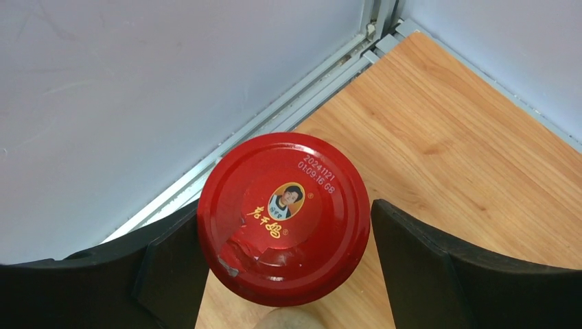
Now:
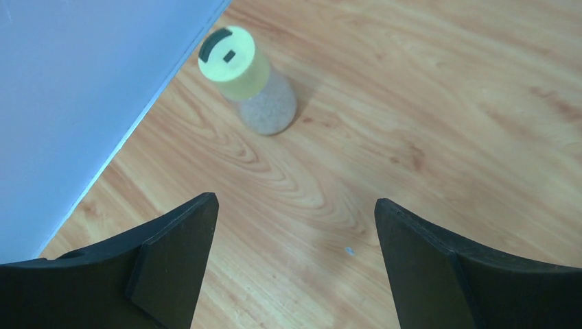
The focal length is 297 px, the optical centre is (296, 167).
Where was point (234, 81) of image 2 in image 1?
out of view
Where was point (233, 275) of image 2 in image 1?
out of view
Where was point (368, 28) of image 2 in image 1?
hidden
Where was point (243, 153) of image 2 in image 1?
out of view
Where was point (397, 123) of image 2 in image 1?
out of view
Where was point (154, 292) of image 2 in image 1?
on the gripper
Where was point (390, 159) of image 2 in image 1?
out of view
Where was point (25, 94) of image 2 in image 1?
out of view
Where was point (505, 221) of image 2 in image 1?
out of view
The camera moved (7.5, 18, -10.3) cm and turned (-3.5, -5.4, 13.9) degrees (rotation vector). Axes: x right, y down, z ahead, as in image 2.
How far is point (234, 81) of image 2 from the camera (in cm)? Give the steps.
In image 1: out of view, so can't triangulate
Depth ≈ 21.8 cm
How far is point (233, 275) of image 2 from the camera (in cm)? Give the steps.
In image 1: out of view, so can't triangulate
Depth ≈ 29.3 cm
